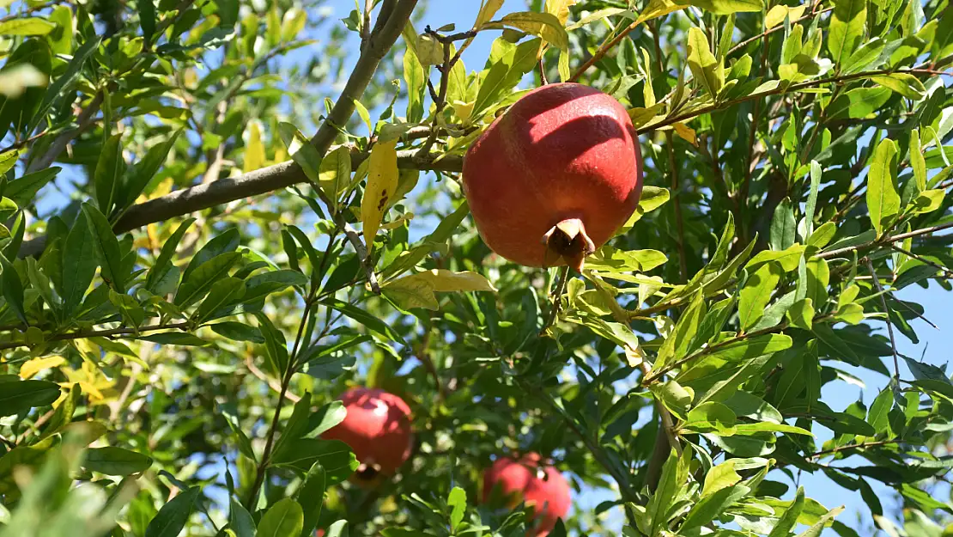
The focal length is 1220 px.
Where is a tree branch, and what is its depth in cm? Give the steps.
Location: (241, 188)
Edge pixels: (24, 241), (458, 157)
Size in the image = √((458 - 24)² + (241 - 157)²) = 442 px
Actual size ≈ 24.0 cm
Distance = focal length × actual size / size in the image = 1220 × 24.0 / 442 = 66.2 cm
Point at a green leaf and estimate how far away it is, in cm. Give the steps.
Location: (77, 265)
Edge pixels: (69, 314), (84, 217)
Size in the image = √((84 - 69)² + (314 - 217)²) = 98 px
Actual size ≈ 4.6 cm
Distance = focal length × actual size / size in the image = 1220 × 4.6 / 98 = 57.3 cm
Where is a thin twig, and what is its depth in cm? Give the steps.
Location: (779, 91)
Edge pixels: (639, 131), (930, 70)
Size in the image = √((930 - 639)² + (131 - 70)²) = 297 px
Actual size ≈ 14.7 cm
Distance = focal length × actual size / size in the image = 1220 × 14.7 / 297 = 60.4 cm
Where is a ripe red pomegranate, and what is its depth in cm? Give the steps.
Location: (555, 176)
Edge pixels: (492, 249), (616, 100)
Size in the image = √((616 - 492)² + (249 - 100)²) = 194 px
Actual size ≈ 8.6 cm
Distance = focal length × actual size / size in the image = 1220 × 8.6 / 194 = 54.1 cm
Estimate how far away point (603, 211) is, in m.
0.54
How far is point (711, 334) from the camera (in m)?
0.57
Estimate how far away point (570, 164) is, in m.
0.53
